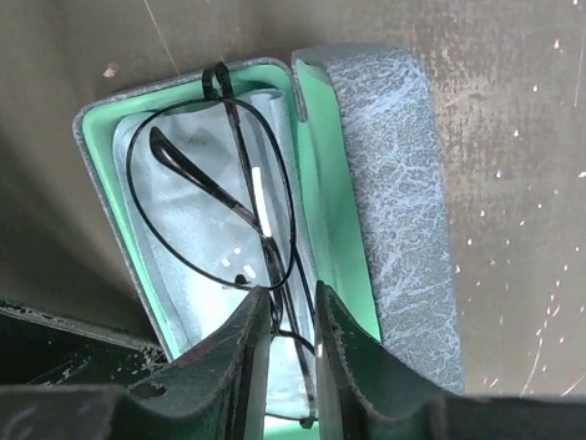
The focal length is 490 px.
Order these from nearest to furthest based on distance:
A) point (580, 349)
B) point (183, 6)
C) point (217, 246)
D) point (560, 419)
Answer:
point (560, 419) → point (183, 6) → point (217, 246) → point (580, 349)

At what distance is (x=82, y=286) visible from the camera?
0.610ft

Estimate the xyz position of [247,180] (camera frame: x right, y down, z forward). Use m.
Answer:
(-0.015, -0.013, 0.160)

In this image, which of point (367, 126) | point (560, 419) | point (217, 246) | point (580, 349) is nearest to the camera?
point (560, 419)

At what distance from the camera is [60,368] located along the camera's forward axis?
0.155 m

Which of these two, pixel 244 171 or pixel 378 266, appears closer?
pixel 378 266

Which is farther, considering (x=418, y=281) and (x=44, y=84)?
(x=44, y=84)

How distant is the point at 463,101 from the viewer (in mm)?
162

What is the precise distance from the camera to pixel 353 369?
0.085 metres

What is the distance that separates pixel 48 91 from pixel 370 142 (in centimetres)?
11.7

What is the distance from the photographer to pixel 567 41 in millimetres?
155

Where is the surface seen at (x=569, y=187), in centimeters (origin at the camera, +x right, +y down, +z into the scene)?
(10.0, -1.2, 17.4)

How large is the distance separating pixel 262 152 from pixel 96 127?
0.052 metres

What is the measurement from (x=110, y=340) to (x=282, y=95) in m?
0.100

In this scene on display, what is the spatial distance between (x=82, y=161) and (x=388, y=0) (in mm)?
113

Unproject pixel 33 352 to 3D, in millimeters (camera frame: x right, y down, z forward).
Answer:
(-79, 40, 149)

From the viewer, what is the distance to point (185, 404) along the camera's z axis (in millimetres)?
67

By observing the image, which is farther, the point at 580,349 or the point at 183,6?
the point at 580,349

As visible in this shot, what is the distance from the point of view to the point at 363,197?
96 millimetres

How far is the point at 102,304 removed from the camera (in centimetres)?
18.9

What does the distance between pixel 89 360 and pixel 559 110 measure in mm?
179

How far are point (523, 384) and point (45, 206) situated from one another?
206 mm

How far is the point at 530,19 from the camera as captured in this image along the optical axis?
0.152 metres
